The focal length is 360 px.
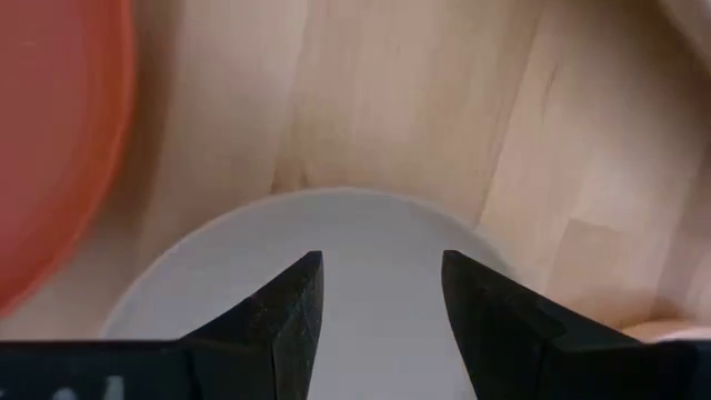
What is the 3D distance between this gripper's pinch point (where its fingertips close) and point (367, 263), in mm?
44

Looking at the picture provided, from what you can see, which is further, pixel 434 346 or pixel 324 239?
pixel 434 346

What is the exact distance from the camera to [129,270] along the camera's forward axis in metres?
0.133

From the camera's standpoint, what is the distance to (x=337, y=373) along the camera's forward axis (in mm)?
160

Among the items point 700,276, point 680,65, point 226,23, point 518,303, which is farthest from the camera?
point 700,276

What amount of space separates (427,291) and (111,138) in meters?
0.135

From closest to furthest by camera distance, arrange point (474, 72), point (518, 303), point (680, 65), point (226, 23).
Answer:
point (518, 303) < point (226, 23) < point (474, 72) < point (680, 65)

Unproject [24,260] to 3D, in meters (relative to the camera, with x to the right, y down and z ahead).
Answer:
(-0.108, 0.019, 0.117)

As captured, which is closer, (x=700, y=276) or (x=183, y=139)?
(x=183, y=139)

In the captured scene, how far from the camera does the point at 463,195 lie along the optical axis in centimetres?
15.6

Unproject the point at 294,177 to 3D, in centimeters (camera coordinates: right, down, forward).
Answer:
(-2.3, -0.9, 13.8)

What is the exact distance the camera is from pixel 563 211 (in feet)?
0.553

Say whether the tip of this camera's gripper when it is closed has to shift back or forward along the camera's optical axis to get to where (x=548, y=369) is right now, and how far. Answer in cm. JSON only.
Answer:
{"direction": "back", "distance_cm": 5.1}

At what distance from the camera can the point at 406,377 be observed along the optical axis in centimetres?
16.9

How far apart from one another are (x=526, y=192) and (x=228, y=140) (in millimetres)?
129

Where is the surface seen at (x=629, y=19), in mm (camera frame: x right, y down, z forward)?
(120, -79, 154)

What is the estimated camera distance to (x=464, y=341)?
89 mm

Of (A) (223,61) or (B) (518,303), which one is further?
(A) (223,61)

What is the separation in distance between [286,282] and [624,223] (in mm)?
179

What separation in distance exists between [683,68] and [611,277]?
0.104 metres

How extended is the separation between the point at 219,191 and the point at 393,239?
0.073 metres

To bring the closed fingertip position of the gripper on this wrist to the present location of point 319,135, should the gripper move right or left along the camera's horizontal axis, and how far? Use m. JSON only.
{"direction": "left", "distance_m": 0.024}

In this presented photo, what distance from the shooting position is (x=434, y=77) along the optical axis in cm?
14.1

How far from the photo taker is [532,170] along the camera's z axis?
0.525ft

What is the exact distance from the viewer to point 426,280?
16.0 cm

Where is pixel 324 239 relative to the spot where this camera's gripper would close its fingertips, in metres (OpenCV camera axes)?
(-0.022, -0.003, 0.037)
